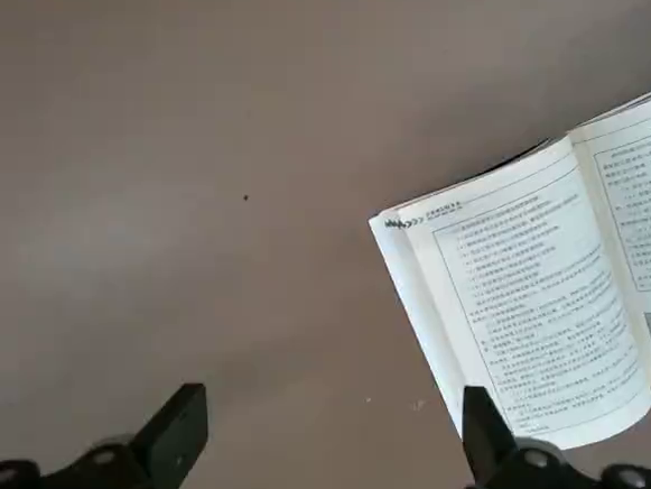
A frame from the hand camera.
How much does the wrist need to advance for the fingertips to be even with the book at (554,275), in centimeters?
16.5
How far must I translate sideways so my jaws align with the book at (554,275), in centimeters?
14.7 to the right
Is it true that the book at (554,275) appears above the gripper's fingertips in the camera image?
yes
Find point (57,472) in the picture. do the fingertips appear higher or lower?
higher
